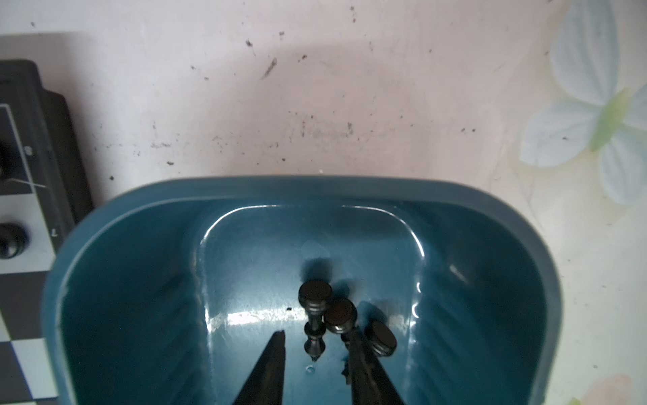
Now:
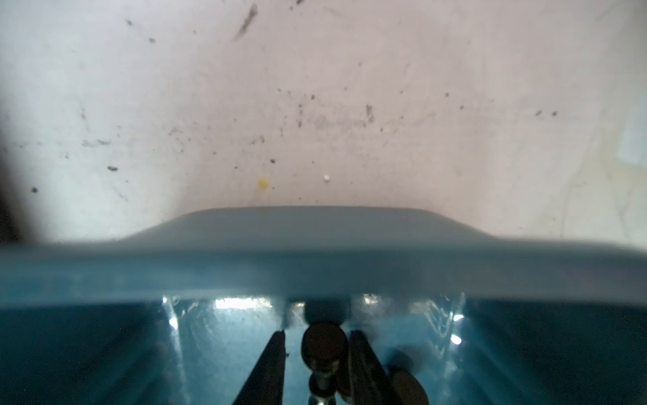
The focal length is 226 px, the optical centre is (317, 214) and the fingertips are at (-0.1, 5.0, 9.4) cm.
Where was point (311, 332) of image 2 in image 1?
[306, 284]
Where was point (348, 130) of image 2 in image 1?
[336, 139]
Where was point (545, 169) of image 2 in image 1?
[471, 168]
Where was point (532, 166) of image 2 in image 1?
[462, 165]
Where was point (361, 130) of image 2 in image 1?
[344, 139]
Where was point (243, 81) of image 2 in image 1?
[265, 105]
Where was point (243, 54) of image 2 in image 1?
[266, 88]
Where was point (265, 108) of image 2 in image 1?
[279, 124]
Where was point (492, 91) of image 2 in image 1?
[431, 115]
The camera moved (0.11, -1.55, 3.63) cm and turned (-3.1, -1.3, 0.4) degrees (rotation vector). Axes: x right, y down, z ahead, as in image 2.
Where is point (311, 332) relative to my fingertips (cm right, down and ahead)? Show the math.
Match in image 1: (306, 284)
Lens distortion: small
With the camera's turn undone = (306, 284) rotated by (3.1, 1.3, -0.4) degrees = (312, 271)
Shift in y = 271 − 332 = -61 px
Pixels from centre = 271 − 214 = 57 px
Depth = (focal length × move down − pixels from centre × move ahead) / shift = (226 × (-1.55) − 57 × 3.63) / (-61) = (-350.3 − 206.91) / (-61) = -557.21 / (-61) = 9.1 cm
Right of the camera ≈ -0.2 cm
Down from the camera ≈ 4.4 cm
Offset = (right, down, depth) − fingertips = (-0.2, 4.4, 9.1) − (-0.1, 5.0, 9.4) = (-0.1, -0.6, -0.3) cm
If I closed now, would that point be between the fingertips? yes
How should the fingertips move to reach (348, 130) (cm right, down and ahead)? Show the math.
Match in image 1: (336, 139)
Lens distortion: small
With the camera's turn undone = (336, 139) rotated by (3.1, 1.3, -0.4) degrees = (341, 125)
Shift in x = 341 − 348 = -7 px, too small to triangulate
Estimated depth ≈ 8.4 cm
Right of the camera ≈ 1.2 cm
Down from the camera ≈ -2.9 cm
Offset = (right, down, depth) − fingertips = (1.2, -2.9, 8.4) − (-0.1, 5.0, 9.4) = (1.3, -7.9, -1.0) cm
If I closed now, would that point be between the fingertips? no
